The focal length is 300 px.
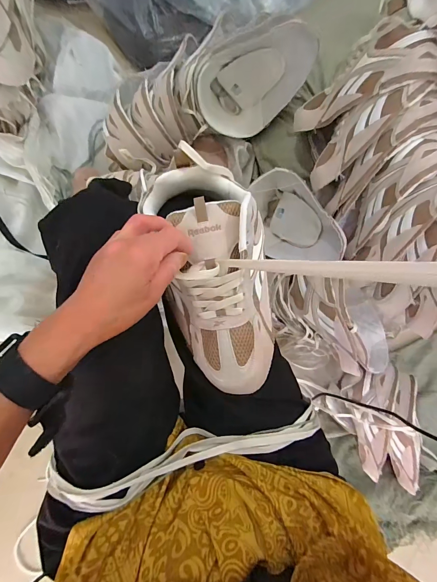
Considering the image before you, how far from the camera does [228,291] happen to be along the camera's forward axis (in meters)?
0.311

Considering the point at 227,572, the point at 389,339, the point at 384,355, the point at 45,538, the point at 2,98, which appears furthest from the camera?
the point at 389,339

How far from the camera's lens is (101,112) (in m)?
0.683

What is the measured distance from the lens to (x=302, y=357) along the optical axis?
0.708 m

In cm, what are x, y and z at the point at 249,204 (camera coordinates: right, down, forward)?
(2.9, -8.4, 28.8)

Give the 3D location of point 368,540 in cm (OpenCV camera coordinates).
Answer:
(14.5, 24.1, 28.9)

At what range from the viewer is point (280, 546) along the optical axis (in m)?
0.265

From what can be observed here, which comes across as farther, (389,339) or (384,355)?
(389,339)

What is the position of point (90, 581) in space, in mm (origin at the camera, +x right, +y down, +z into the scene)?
(-111, 251, 259)

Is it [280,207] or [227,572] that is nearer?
[227,572]

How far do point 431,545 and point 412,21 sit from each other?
3.197ft

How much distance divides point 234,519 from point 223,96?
762 mm

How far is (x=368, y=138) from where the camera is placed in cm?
45.1

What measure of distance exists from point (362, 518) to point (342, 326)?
285 millimetres

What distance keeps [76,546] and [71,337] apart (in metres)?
0.225

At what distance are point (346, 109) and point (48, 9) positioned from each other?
78.1 cm

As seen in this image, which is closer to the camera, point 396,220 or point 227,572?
point 227,572

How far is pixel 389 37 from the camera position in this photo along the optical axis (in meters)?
0.417

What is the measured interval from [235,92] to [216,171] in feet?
1.439

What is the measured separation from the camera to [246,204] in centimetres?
28.4

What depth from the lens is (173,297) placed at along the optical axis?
1.172 ft

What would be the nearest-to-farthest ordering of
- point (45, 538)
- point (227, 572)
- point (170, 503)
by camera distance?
point (227, 572) < point (170, 503) < point (45, 538)

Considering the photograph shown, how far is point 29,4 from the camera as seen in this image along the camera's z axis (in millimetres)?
475
